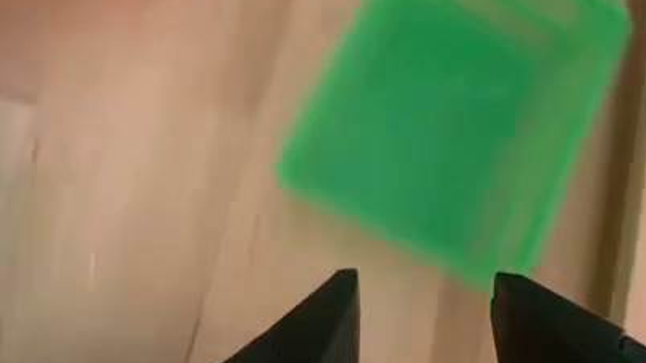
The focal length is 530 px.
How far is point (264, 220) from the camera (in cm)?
25.4
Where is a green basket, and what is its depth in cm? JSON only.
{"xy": [444, 123], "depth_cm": 28.1}
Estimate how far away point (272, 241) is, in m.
0.254
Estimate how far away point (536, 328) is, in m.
0.082
